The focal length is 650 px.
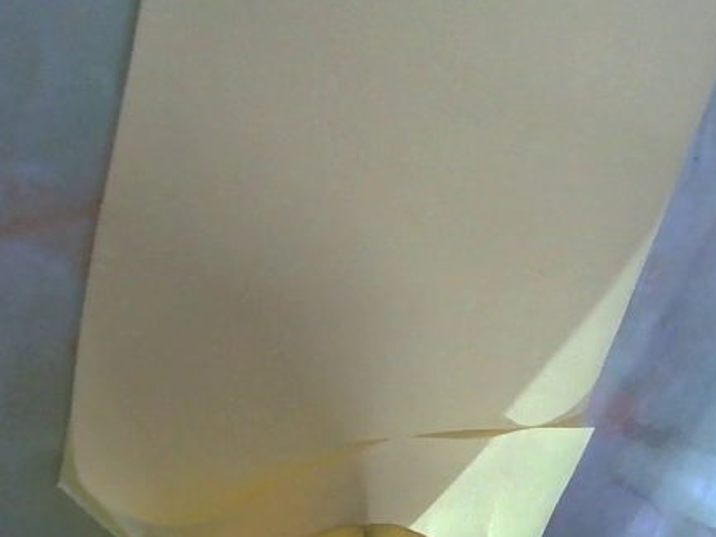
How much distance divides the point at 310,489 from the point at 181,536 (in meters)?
0.018

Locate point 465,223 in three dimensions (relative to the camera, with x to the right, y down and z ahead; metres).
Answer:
(0.014, -0.006, 0.086)

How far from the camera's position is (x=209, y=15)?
5.5 cm

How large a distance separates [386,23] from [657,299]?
109mm

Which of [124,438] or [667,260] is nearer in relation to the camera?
[124,438]

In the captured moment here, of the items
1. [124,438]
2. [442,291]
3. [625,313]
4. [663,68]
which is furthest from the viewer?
[625,313]

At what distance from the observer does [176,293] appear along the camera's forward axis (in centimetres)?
5.9

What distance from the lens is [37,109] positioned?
0.158 ft

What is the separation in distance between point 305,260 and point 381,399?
0.082 ft

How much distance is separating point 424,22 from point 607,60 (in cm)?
4.2

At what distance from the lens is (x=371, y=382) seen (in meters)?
0.082

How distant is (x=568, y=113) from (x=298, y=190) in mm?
50

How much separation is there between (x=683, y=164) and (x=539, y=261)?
54mm

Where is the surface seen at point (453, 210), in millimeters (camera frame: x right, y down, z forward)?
(12, -7, 84)

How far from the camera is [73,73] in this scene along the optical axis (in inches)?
1.94

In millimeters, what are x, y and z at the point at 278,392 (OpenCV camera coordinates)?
(-9, 14, 71)

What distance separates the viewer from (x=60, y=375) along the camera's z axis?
0.054 metres

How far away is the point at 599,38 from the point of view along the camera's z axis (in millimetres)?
96

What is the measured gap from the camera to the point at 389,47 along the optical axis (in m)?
0.069

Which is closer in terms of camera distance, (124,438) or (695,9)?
(124,438)

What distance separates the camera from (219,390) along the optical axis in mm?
65

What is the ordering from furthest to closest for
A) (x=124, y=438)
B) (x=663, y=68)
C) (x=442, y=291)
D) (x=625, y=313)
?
(x=625, y=313), (x=663, y=68), (x=442, y=291), (x=124, y=438)
